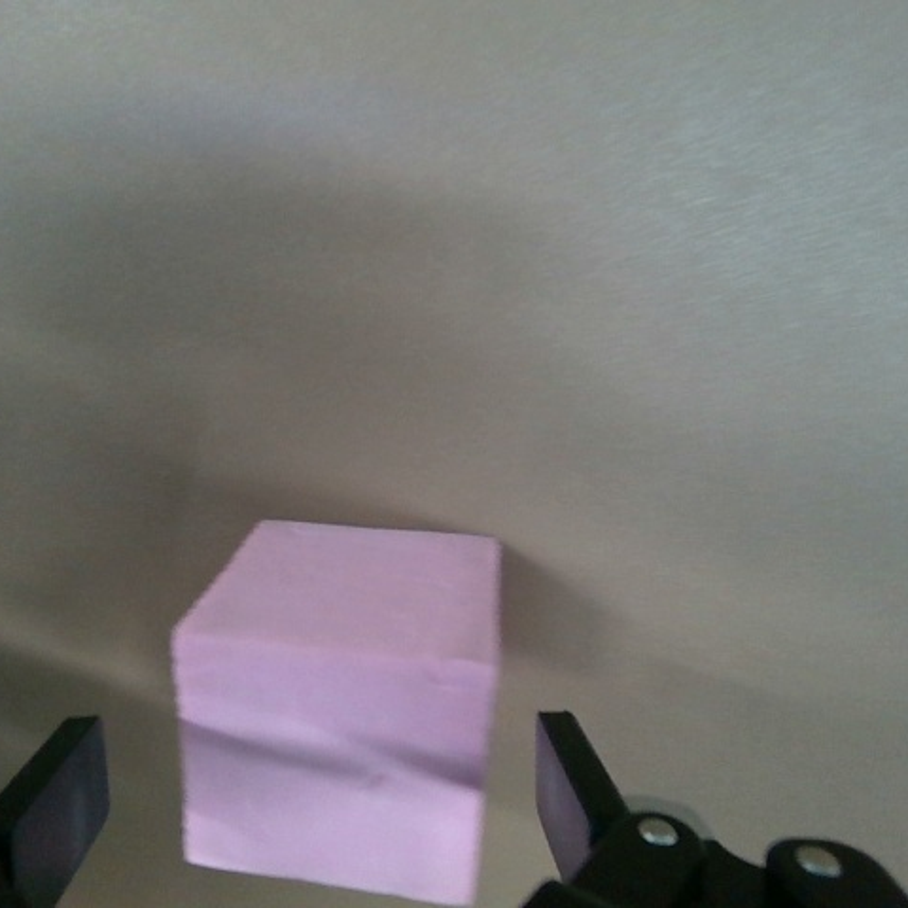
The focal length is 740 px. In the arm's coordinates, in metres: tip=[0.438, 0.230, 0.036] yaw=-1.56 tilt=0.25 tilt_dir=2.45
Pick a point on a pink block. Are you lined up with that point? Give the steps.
Pink block: at (341, 729)
Where the gripper would land: (323, 723)
Offset right in the picture ≈ 0.009 m
Offset up in the picture ≈ 0.018 m
Picture right, in the arm's axes = (cos(yaw), sin(yaw)) = (cos(-1.56), sin(-1.56)) = (0.011, -1.000)
Picture up, in the arm's axes = (-sin(yaw), cos(yaw)) = (1.000, 0.011)
Move = offset right × picture right + offset up × picture up = 0.009 × (0.011, -1.000) + 0.018 × (1.000, 0.011) = (0.018, -0.009) m
New position = tip + move = (0.438, 0.230) + (0.018, -0.009) = (0.456, 0.221) m
Length of the move = √(0.018² + (-0.009)²) = 0.02012 m
Lined up (within 0.02 m)? 0.02012 ≥ 0.02, so no
